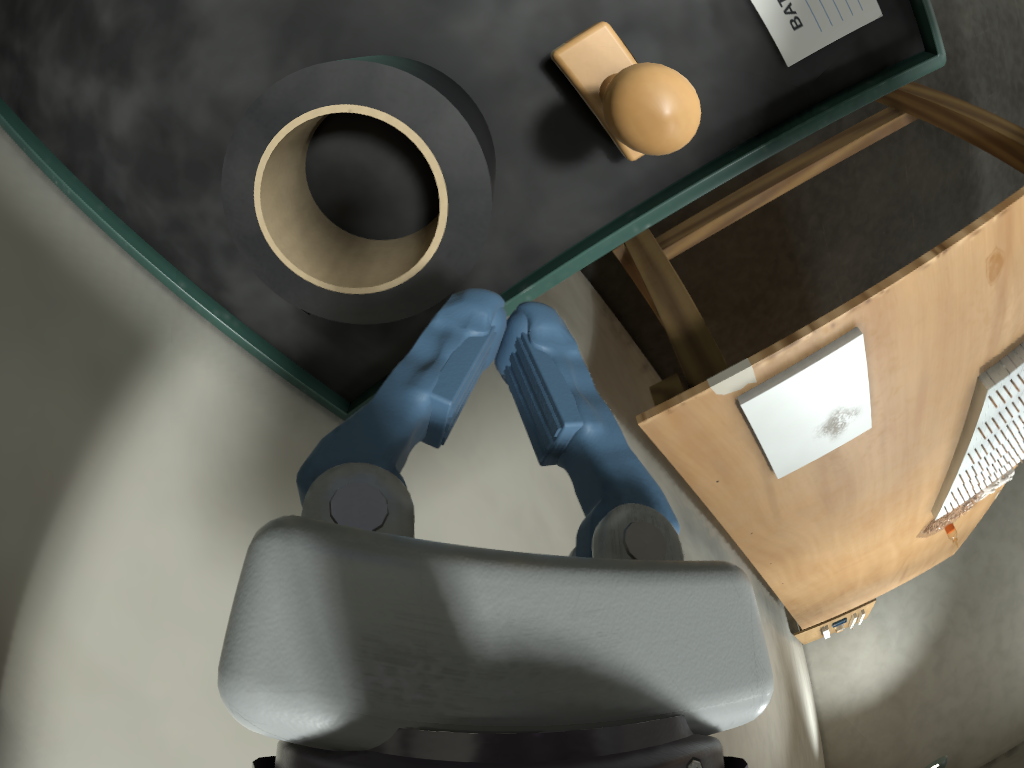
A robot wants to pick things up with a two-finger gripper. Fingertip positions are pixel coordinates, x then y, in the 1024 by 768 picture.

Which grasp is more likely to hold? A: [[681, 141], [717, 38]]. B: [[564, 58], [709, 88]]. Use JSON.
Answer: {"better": "B", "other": "slips"}

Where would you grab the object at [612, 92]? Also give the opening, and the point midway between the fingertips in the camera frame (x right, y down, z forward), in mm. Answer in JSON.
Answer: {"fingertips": [[604, 162], [667, 40]], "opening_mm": 53, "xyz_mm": [43, -98, 125]}

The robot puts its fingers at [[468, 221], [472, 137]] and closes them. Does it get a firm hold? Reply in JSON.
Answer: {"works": false, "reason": "too_narrow"}

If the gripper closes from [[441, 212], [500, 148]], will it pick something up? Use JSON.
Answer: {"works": false, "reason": "finger_hits_object"}

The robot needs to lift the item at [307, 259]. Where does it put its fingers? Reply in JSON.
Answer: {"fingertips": [[258, 91], [326, 148]]}

